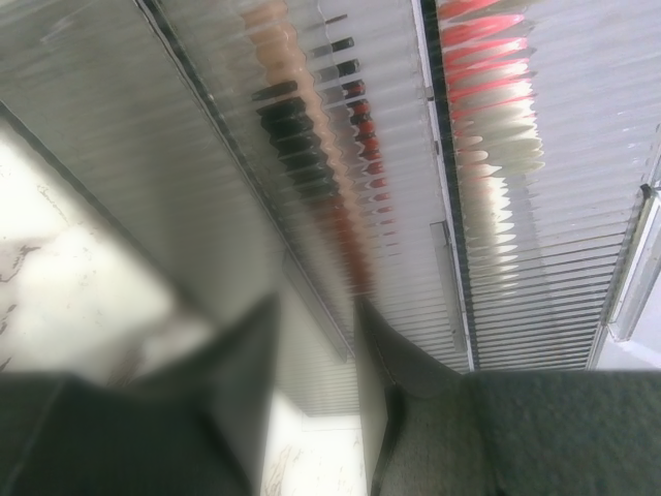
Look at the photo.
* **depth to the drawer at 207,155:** 4.5 inches
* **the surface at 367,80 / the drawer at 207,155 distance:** 2.0 inches
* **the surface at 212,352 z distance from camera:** 3.6 inches
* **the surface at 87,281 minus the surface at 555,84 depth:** 1.3 inches
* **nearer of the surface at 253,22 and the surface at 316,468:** The surface at 253,22
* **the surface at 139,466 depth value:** 1.9 inches
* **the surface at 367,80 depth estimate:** 3.6 inches
